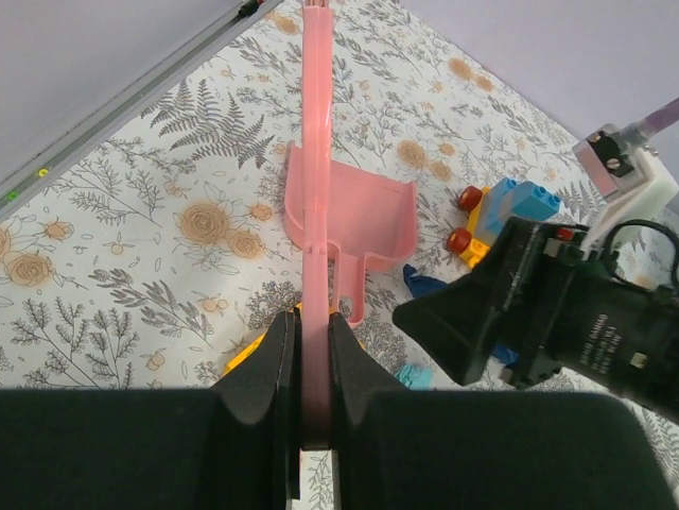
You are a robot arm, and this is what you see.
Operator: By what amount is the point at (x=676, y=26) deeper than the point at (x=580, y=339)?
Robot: 11.9 inches
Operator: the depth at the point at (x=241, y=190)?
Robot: 17.3 inches
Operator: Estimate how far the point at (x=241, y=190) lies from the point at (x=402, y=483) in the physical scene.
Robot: 16.9 inches
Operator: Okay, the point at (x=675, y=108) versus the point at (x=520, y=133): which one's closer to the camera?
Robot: the point at (x=675, y=108)
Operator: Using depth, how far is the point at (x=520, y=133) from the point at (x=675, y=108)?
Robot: 17.4 inches
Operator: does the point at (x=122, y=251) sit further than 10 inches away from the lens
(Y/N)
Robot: Y
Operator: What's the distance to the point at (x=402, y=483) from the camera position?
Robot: 1.2 inches
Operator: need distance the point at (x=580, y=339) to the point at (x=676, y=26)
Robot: 20.1 inches
